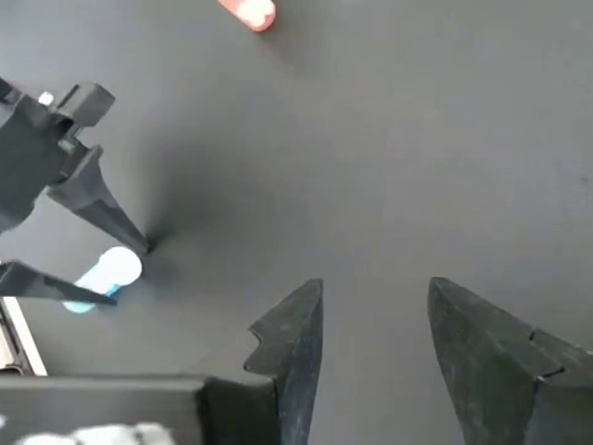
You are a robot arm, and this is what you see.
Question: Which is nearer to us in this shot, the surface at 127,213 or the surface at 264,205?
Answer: It's the surface at 264,205.

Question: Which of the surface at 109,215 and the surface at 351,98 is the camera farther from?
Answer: Probably the surface at 109,215.

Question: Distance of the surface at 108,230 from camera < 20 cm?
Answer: No

